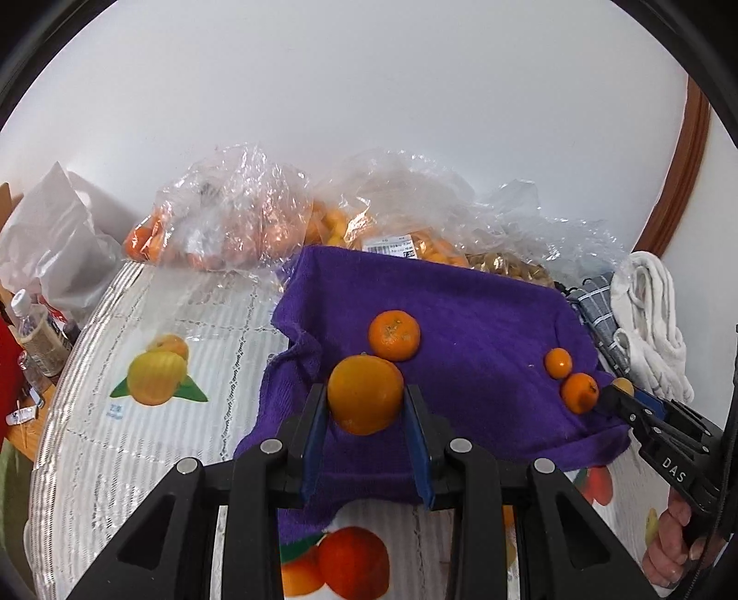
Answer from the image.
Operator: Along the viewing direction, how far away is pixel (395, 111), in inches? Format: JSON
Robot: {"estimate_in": 11}
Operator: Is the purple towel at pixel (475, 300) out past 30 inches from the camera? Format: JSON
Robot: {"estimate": false}
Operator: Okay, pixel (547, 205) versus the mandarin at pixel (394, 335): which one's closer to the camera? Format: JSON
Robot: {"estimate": "mandarin at pixel (394, 335)"}
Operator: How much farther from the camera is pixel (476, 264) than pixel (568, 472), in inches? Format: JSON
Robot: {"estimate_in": 6}
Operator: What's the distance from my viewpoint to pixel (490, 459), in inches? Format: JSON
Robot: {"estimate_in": 3}
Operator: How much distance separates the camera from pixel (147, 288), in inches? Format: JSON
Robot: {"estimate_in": 9}
